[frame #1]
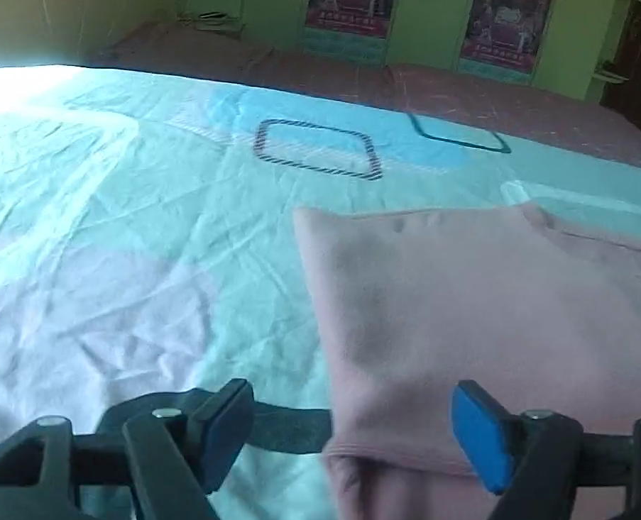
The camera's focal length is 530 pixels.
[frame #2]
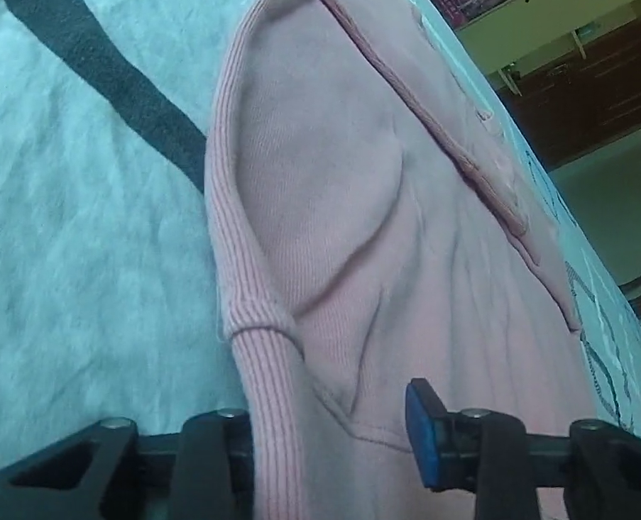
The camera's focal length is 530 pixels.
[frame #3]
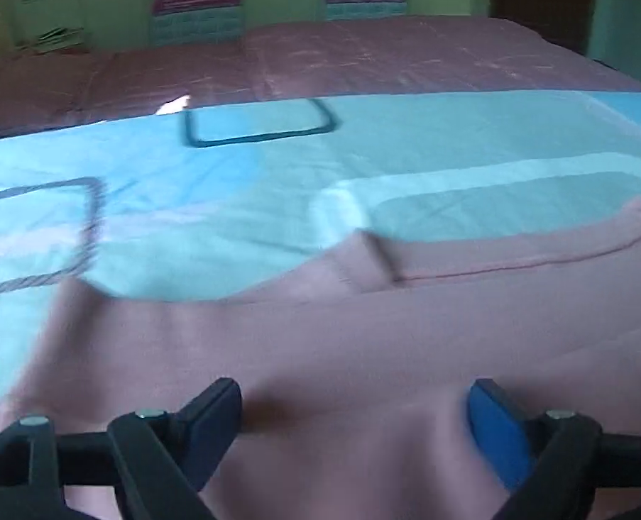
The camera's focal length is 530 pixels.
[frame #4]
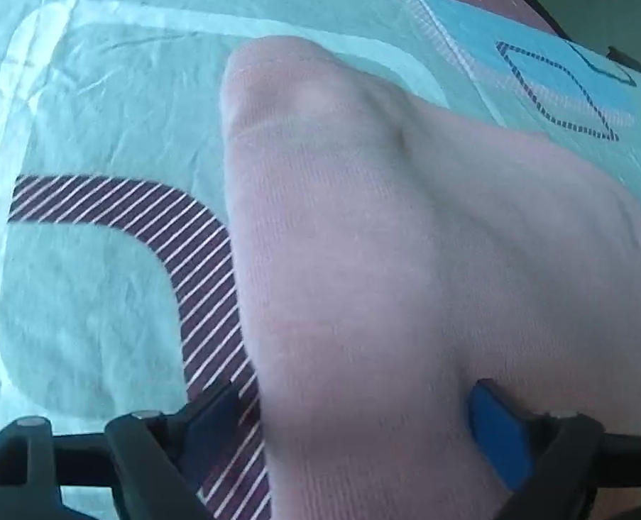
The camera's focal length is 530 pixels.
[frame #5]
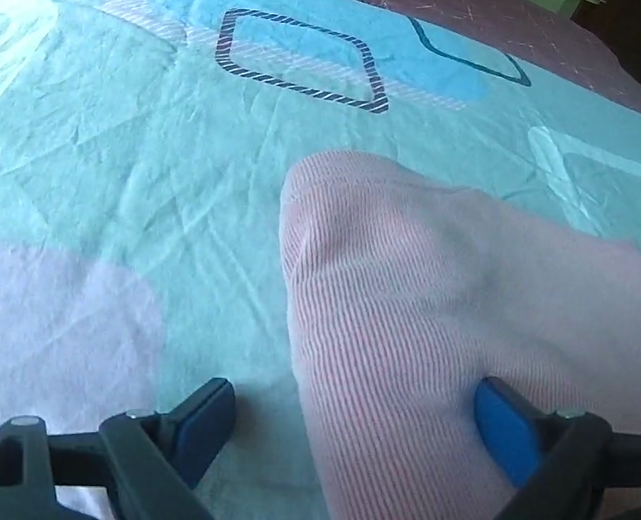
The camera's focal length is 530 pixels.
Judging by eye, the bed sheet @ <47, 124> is 0.190 m from the camera.
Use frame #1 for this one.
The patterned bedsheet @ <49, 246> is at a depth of 0.254 m.
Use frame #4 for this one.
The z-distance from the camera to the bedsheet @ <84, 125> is 0.197 m.
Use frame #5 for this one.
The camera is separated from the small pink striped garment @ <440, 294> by 0.159 m.
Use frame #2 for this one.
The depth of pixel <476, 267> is 0.316 m.
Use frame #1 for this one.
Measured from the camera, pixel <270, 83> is 1.489 m away.
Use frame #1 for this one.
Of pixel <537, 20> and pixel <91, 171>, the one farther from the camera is pixel <537, 20>.
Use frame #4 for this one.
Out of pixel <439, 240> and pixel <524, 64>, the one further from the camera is pixel <524, 64>.
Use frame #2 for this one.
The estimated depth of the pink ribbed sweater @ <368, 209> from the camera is 0.222 m.
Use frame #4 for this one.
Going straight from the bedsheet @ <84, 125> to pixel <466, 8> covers 0.368 m.
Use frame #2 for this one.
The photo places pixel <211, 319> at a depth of 0.129 m.
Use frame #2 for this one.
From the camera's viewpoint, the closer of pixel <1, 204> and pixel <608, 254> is pixel <1, 204>.
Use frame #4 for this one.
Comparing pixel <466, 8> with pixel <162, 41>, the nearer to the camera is pixel <162, 41>.
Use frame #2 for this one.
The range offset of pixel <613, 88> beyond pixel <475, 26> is 0.469 m.
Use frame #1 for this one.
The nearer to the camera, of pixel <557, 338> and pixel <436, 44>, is pixel <557, 338>.
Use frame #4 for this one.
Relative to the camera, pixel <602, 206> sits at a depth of 0.265 m.
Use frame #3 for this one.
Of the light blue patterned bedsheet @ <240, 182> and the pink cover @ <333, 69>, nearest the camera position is the light blue patterned bedsheet.
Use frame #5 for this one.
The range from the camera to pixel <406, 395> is 0.131 m.
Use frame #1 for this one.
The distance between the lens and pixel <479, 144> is 0.505 m.
